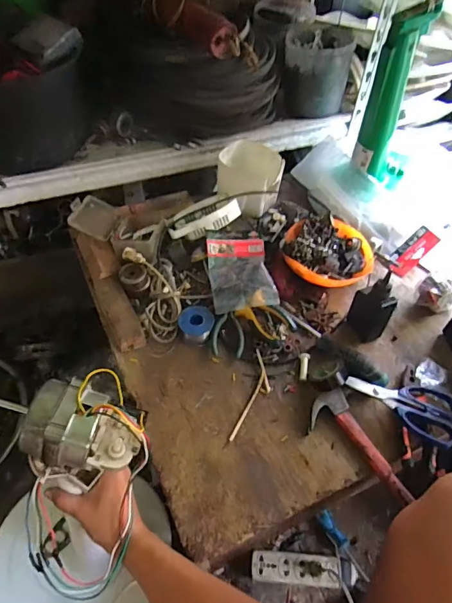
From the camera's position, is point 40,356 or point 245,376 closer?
point 245,376

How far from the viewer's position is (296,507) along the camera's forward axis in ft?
1.746

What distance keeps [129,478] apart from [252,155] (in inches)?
23.76

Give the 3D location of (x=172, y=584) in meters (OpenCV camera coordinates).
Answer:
(-0.052, 0.272, 0.419)

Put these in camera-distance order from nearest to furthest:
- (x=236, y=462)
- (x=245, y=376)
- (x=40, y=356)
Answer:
(x=236, y=462)
(x=245, y=376)
(x=40, y=356)

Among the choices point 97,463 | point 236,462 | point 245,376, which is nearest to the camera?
point 97,463

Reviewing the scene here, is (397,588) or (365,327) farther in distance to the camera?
(365,327)

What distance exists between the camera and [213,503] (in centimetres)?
53.1

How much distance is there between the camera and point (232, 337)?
675 mm

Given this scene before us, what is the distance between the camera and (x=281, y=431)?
594mm

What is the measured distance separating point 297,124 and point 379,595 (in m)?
0.820

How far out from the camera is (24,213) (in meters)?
0.876

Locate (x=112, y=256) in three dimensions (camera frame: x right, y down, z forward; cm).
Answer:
(-19.0, -7.6, 73.0)

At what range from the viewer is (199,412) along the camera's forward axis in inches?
23.80

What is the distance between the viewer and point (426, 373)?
63.8cm

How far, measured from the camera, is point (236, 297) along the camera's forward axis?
2.216 feet

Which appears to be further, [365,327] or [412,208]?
[412,208]

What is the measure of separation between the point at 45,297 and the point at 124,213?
31.9 cm

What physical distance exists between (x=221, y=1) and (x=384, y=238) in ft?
2.040

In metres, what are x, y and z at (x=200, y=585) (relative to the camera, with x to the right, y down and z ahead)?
(-0.024, 0.267, 0.408)

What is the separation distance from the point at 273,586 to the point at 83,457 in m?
0.538

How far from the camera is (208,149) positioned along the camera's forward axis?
33.65 inches

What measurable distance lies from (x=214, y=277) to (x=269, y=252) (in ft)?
0.369
